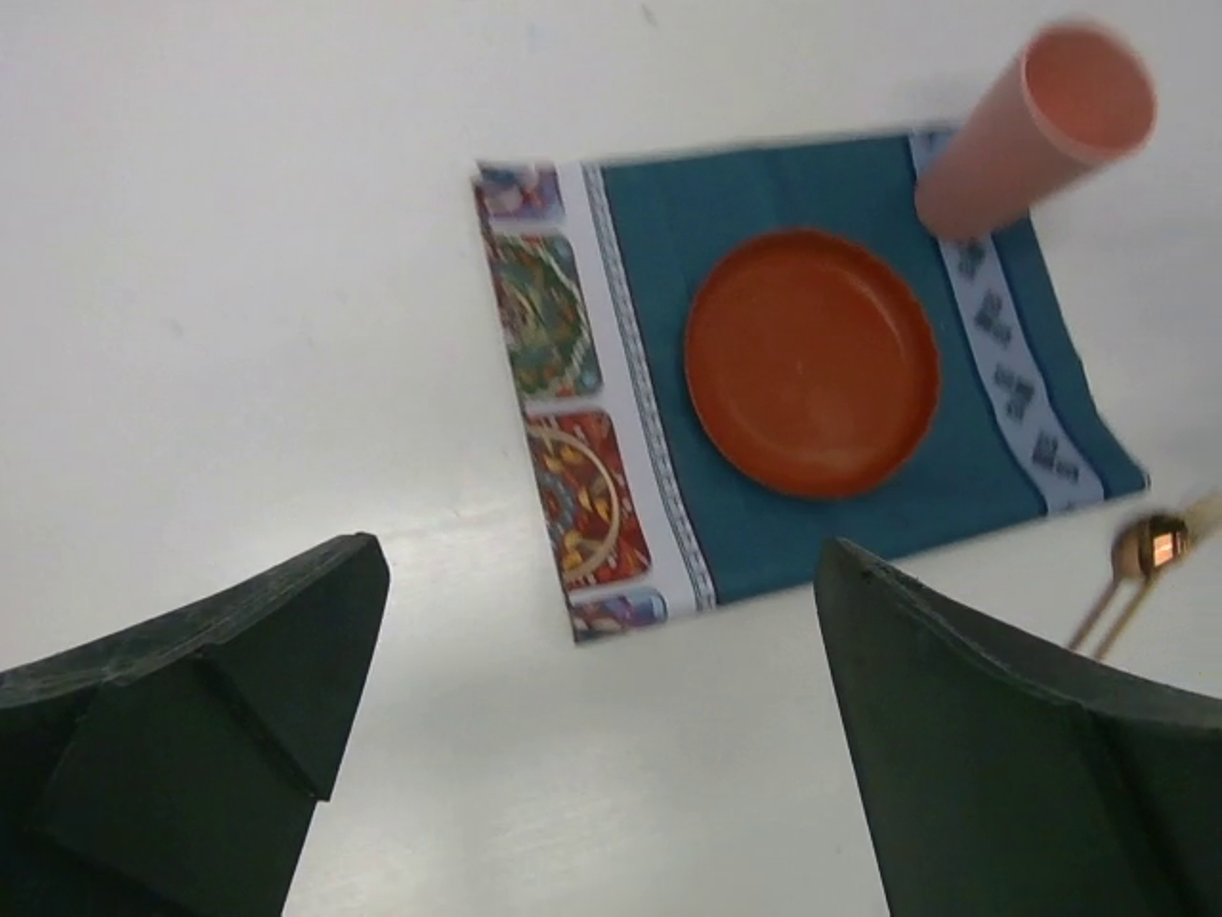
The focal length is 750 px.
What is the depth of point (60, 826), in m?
0.067
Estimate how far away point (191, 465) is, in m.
0.406
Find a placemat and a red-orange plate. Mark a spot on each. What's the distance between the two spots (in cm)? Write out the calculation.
Placemat: at (604, 249), depth ≈ 47.2 cm
Red-orange plate: at (812, 352), depth ≈ 48.3 cm
Gap in the image plane ≈ 14.8 cm
Depth gap = 48.3 - 47.2 = 1.1 cm
Straight-line distance = √(gap in the image plane² + depth gap²) = √(14.8² + 1.1²) = 14.8 cm
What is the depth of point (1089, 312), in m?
0.537
